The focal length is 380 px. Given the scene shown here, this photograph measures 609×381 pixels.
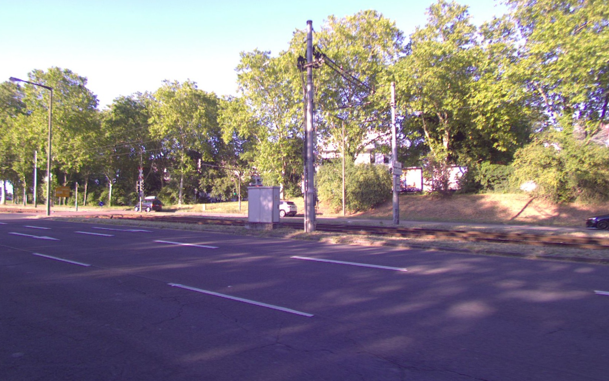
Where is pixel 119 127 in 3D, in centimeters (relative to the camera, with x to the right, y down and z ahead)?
(-2939, -966, 5812)

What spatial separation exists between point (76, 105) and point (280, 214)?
47.7 m

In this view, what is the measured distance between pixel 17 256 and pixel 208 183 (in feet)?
166

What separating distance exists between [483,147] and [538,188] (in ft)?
48.9

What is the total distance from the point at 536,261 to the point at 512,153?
1414 inches

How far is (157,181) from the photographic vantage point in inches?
3069

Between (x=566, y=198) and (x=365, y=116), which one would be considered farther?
(x=365, y=116)

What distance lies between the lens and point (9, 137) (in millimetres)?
55334

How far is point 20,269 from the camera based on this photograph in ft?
25.8

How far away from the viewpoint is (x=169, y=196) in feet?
235

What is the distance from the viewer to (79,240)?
555 inches

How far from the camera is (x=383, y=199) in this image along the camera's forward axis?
1582 inches

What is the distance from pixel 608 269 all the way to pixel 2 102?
75.8 metres

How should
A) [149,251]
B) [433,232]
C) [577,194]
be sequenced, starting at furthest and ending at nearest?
1. [577,194]
2. [433,232]
3. [149,251]

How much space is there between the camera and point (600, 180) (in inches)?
1174

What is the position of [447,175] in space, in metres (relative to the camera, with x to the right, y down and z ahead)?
(13.17, -1.34, 35.90)

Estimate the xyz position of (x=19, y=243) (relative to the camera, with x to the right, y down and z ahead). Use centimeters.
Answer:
(-1022, 185, 1294)

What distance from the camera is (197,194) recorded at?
6516 centimetres

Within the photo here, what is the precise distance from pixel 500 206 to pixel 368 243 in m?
27.0

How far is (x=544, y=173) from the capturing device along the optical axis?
31.1 meters

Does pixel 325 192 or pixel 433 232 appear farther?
pixel 325 192

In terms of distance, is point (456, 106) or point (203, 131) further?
point (203, 131)

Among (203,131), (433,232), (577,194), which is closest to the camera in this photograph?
(433,232)
